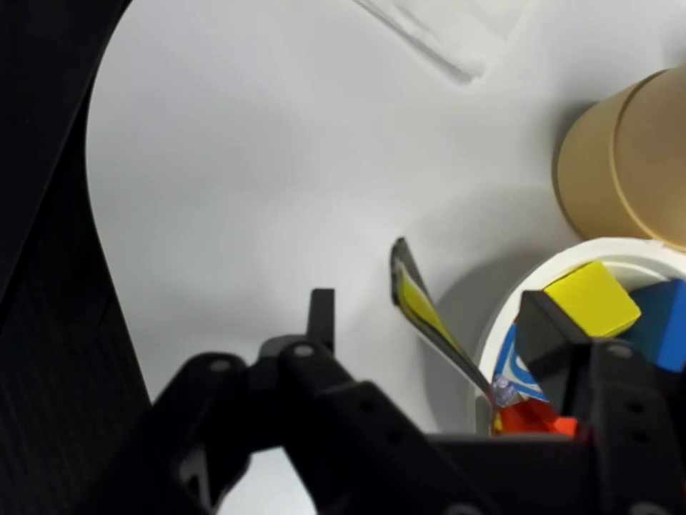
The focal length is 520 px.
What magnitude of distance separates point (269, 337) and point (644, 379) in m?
0.18

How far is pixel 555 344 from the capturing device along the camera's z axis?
0.461 feet

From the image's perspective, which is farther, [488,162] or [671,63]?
[671,63]

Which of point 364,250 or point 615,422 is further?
point 364,250

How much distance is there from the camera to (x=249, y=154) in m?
0.27

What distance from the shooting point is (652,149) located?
9.45 inches

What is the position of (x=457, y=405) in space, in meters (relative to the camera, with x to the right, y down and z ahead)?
(0.062, 0.080, 0.285)

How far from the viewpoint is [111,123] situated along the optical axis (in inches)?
9.96

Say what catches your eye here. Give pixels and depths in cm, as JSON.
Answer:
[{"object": "counter", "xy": [269, 179], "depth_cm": 26.9}, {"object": "white bowl", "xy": [573, 260], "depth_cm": 24.0}]

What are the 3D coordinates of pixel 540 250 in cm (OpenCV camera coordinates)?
(11.3, -0.4, 30.3)

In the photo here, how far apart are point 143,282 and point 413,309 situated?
16.2 cm

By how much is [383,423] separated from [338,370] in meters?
0.03

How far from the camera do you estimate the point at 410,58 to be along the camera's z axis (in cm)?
29.1

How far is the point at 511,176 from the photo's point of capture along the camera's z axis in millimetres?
302

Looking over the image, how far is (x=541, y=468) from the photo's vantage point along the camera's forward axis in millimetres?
89

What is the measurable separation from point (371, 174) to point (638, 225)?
134 mm

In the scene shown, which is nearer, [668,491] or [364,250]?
[668,491]

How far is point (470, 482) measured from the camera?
0.257ft
